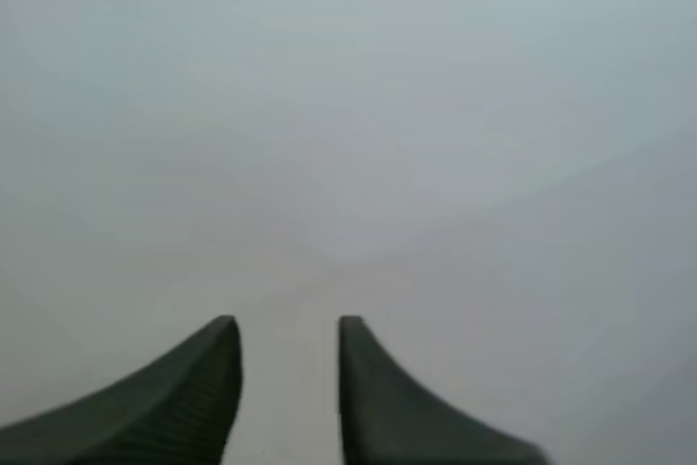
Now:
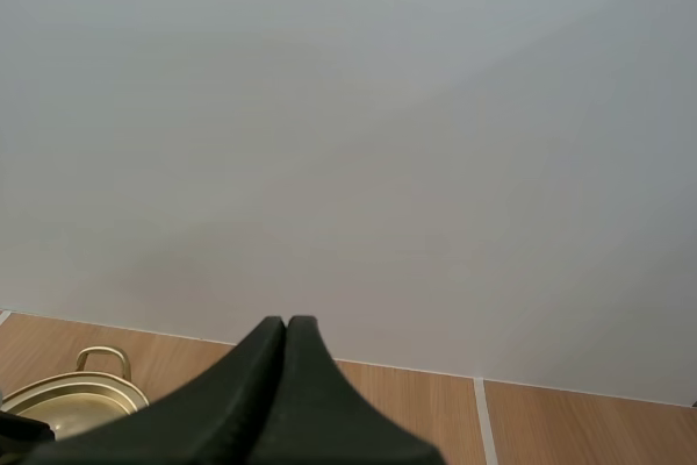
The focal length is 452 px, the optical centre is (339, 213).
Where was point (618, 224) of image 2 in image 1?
[509, 424]
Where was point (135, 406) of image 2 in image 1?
out of view
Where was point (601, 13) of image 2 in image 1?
[491, 217]
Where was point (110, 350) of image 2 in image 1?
out of view
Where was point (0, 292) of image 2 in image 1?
out of view
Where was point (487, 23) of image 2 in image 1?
[383, 211]
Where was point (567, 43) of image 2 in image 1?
[460, 240]
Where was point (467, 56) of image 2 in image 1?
[362, 239]
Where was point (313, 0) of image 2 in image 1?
[203, 160]
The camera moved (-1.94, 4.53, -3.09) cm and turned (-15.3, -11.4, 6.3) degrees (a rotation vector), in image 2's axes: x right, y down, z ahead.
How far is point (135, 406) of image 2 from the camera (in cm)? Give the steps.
Match in image 1: out of view, so can't triangulate
Depth ≈ 40.9 cm
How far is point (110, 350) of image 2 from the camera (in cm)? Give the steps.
Match in image 1: out of view, so can't triangulate
Depth ≈ 43.9 cm
